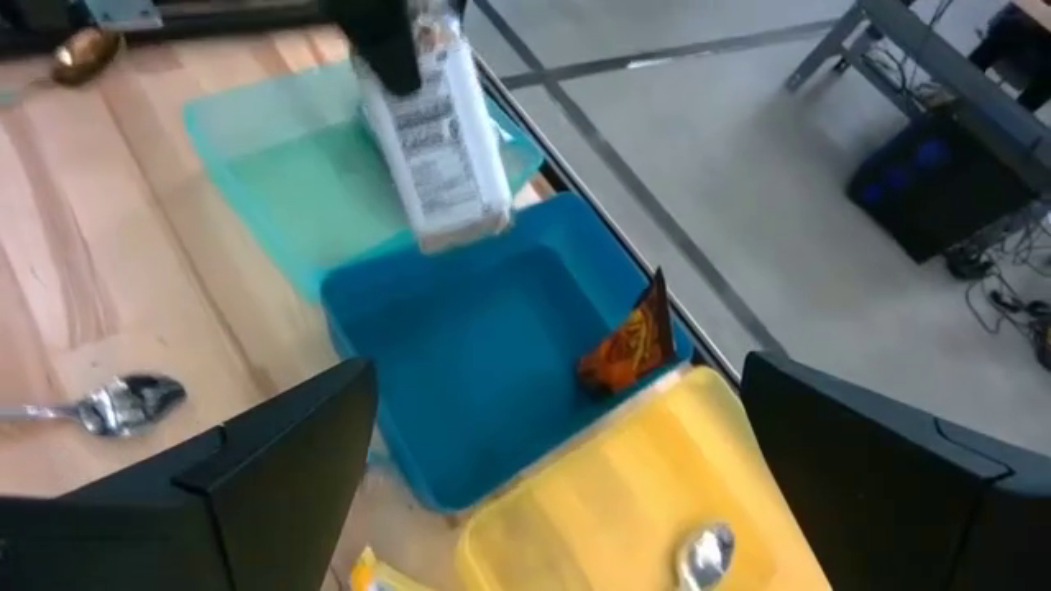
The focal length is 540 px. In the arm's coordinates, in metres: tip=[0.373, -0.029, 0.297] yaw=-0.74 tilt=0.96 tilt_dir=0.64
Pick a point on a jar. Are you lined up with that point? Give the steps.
Jar: at (436, 138)
Where the gripper would land if lowered vertically: (414, 562)
Error right in the picture ≈ -0.032 m, ignoring height (the point only appears right of the landing spot because of the viewpoint)
Error up in the picture ≈ 0.114 m
Picture right, in the arm's axes = (cos(yaw), sin(yaw)) = (cos(-0.74), sin(-0.74)) = (0.738, -0.674)
Picture up, in the arm's axes = (-sin(yaw), cos(yaw)) = (0.674, 0.738)
Move = error right * picture right + error up * picture up = -0.032 * (0.738, -0.674) + 0.114 * (0.674, 0.738) = (0.053, 0.106) m
Target = tip + move = (0.373, -0.029) + (0.053, 0.106) = (0.426, 0.077) m
Distance to move = sqrt(0.053^2 + 0.106^2) = 0.119 m
Lined up (within 0.02 m)? 0.119 >= 0.02, so no
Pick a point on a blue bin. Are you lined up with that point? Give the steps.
Blue bin: at (477, 370)
Where the gripper would land if lowered vertically: (414, 562)
Error right in the picture ≈ 0.036 m
Error up in the picture ≈ 0.148 m
Picture right, in the arm's axes = (cos(yaw), sin(yaw)) = (cos(-0.74), sin(-0.74)) = (0.738, -0.674)
Picture up, in the arm's axes = (-sin(yaw), cos(yaw)) = (0.674, 0.738)
Move = error right * picture right + error up * picture up = 0.036 * (0.738, -0.674) + 0.148 * (0.674, 0.738) = (0.126, 0.085) m
Target = tip + move = (0.373, -0.029) + (0.126, 0.085) = (0.499, 0.056) m
Distance to move = sqrt(0.126^2 + 0.085^2) = 0.152 m
Lined up (within 0.02 m)? 0.152 >= 0.02, so no
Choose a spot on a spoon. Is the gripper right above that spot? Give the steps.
Spoon: at (107, 406)
Where the gripper would land if lowered vertically: (414, 562)
Error right in the picture ≈ -0.203 m
Error up in the picture ≈ 0.076 m
Picture right, in the arm's axes = (cos(yaw), sin(yaw)) = (cos(-0.74), sin(-0.74)) = (0.738, -0.674)
Picture up, in the arm's axes = (-sin(yaw), cos(yaw)) = (0.674, 0.738)
Move = error right * picture right + error up * picture up = -0.203 * (0.738, -0.674) + 0.076 * (0.674, 0.738) = (-0.099, 0.193) m
Target = tip + move = (0.373, -0.029) + (-0.099, 0.193) = (0.274, 0.164) m
Distance to move = sqrt((-0.099)^2 + 0.193^2) = 0.217 m
Lined up (within 0.02 m)? 0.217 >= 0.02, so no
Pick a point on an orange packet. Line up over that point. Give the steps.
Orange packet: at (629, 348)
Where the gripper would land if lowered vertically: (414, 562)
Error right in the picture ≈ 0.143 m
Error up in the picture ≈ 0.149 m
Picture right, in the arm's axes = (cos(yaw), sin(yaw)) = (cos(-0.74), sin(-0.74)) = (0.738, -0.674)
Picture up, in the arm's axes = (-sin(yaw), cos(yaw)) = (0.674, 0.738)
Move = error right * picture right + error up * picture up = 0.143 * (0.738, -0.674) + 0.149 * (0.674, 0.738) = (0.206, 0.014) m
Target = tip + move = (0.373, -0.029) + (0.206, 0.014) = (0.579, -0.015) m
Distance to move = sqrt(0.206^2 + 0.014^2) = 0.206 m
Already lined up (within 0.02 m)? 0.206 >= 0.02, so no
